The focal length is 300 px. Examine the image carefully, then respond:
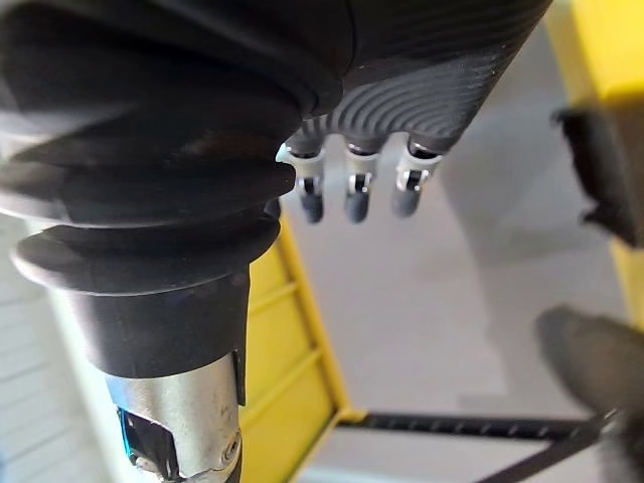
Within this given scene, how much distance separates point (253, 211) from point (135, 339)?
42mm

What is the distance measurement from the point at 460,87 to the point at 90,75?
0.248ft

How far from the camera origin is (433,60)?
0.064 metres

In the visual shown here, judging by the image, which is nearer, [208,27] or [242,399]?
[208,27]

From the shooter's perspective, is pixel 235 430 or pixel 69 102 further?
pixel 235 430

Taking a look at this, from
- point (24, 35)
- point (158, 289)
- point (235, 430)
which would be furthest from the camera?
point (235, 430)

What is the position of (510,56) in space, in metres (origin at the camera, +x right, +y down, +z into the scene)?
(0.046, -0.046, 0.071)

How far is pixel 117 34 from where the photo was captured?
0.130 ft

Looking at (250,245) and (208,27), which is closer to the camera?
(208,27)

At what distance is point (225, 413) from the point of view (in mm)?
92

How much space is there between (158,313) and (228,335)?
0.067ft

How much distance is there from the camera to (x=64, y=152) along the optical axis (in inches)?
1.83

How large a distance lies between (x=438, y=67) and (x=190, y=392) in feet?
0.339

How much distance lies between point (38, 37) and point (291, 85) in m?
0.037

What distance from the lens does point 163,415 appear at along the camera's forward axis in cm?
8.3

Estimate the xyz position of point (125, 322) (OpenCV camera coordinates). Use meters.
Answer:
(-0.044, 0.016, 0.071)

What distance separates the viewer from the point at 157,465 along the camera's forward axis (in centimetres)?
8.8

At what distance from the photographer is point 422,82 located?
7.1 centimetres

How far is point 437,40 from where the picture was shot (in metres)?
0.058

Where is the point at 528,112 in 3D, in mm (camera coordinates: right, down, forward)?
(191, -125, 269)

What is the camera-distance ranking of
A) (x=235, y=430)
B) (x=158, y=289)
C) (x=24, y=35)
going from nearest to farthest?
(x=24, y=35), (x=158, y=289), (x=235, y=430)

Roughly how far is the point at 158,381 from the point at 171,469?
3.0cm

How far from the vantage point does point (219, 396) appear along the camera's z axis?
9.0 centimetres
